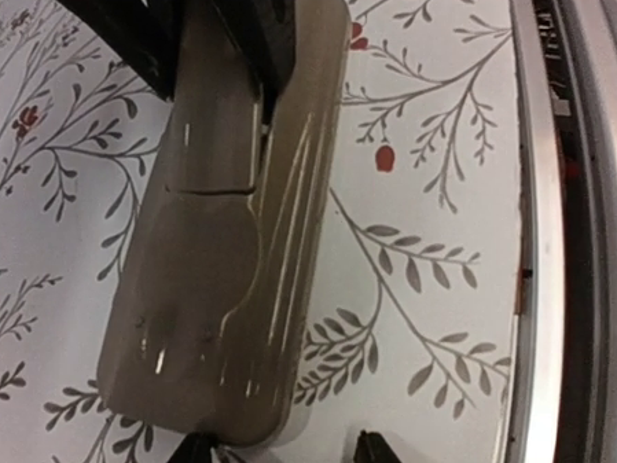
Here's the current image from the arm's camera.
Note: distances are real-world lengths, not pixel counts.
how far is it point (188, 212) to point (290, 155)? ~2.7 cm
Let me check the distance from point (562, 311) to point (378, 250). ~5.0 cm
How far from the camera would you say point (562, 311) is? ~10.6 cm
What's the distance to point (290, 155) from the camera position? ~10.8 cm
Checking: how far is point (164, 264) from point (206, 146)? ~2.9 cm
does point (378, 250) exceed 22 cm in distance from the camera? No
